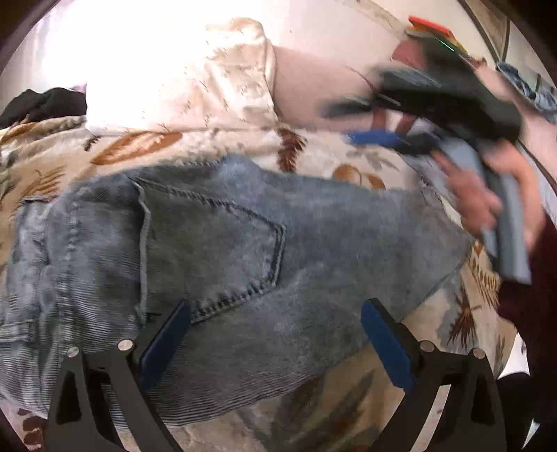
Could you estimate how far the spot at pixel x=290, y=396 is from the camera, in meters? 0.110 meters
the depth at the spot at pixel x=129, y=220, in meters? 0.111 meters
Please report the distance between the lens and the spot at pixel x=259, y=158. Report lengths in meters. 0.294 meters
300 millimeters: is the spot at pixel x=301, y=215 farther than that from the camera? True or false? false
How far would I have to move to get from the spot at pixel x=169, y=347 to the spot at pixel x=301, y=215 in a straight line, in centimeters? 16.4 centimeters
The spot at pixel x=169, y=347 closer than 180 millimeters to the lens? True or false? true
